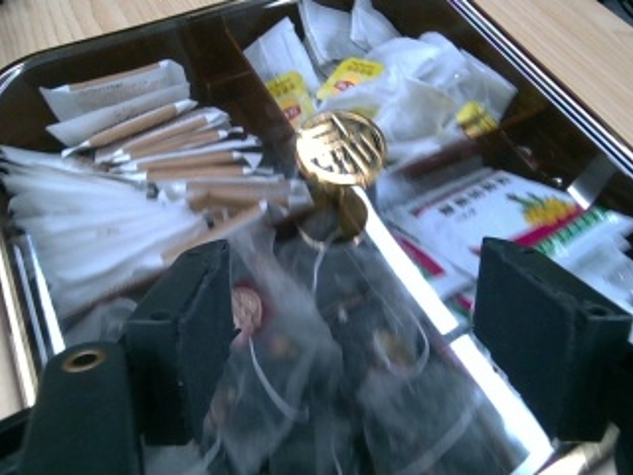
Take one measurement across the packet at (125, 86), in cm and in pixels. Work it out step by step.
Real size ~ 6.5 cm
Edges: (49, 104), (184, 74)
Size in the image = sqrt((184 - 49)**2 + (104 - 74)**2) = 138 px
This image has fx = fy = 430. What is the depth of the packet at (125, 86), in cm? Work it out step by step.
Distance = focal length * real size / size in the image = 430 * 6.5 / 138 = 20.3 cm
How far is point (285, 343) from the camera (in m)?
0.145
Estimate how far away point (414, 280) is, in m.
0.163
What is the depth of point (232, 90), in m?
0.252
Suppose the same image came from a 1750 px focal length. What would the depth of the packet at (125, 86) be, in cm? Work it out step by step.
Distance = focal length * real size / size in the image = 1750 * 6.5 / 138 = 82.4 cm
